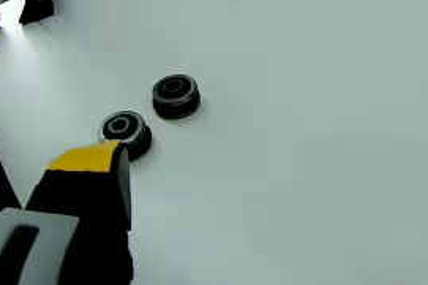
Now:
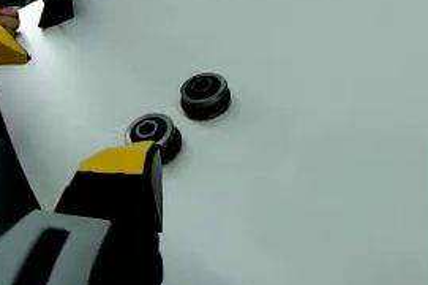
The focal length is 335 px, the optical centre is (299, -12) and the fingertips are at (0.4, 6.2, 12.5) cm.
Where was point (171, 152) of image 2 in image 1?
[140, 150]
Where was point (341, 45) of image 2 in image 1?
[312, 52]
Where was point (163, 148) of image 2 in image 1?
[131, 146]
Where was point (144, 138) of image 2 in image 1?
[115, 135]
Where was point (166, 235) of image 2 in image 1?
[135, 233]
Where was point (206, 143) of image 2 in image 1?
[176, 142]
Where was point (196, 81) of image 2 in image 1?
[168, 82]
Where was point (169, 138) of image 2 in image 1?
[139, 136]
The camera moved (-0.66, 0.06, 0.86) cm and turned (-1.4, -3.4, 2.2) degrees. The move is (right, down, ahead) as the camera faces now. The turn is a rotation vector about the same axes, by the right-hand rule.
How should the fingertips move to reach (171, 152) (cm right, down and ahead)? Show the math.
Same point in image 1: (140, 150)
Lens distortion: too large to triangulate
Depth by eye ≈ 20.9 cm
Right of the camera ≈ -9.3 cm
Down from the camera ≈ 11.9 cm
From the fingertips = (right, down, depth) − fingertips = (-9.3, 11.9, 20.9) − (0.4, 6.2, 12.5) = (-9.7, 5.7, 8.4) cm
Between the fingers? no
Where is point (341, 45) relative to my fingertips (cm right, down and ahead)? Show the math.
Same point in image 1: (312, 52)
Lens distortion: small
Without the rotation = (312, 52) rotated by (1.4, 3.4, -2.2) degrees = (334, 43)
Parallax in x = 334 − 341 = -7 px, too small to triangulate
Depth by eye ≈ 33.7 cm
Right of the camera ≈ 4.4 cm
Down from the camera ≈ 5.8 cm
From the fingertips = (right, down, depth) − fingertips = (4.4, 5.8, 33.7) − (0.4, 6.2, 12.5) = (4.0, -0.4, 21.2) cm
Between the fingers? no
